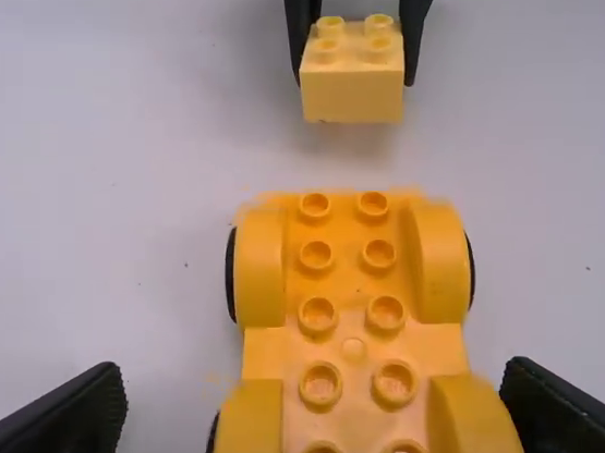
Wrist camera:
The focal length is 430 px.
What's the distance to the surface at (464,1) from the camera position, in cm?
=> 22.8 cm.
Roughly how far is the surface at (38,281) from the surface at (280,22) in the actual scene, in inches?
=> 6.5 in.
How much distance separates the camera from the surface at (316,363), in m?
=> 0.091 m.
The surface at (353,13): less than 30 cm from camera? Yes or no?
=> Yes.
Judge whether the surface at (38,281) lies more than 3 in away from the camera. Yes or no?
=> Yes.
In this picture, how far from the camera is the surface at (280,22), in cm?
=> 21.8 cm.
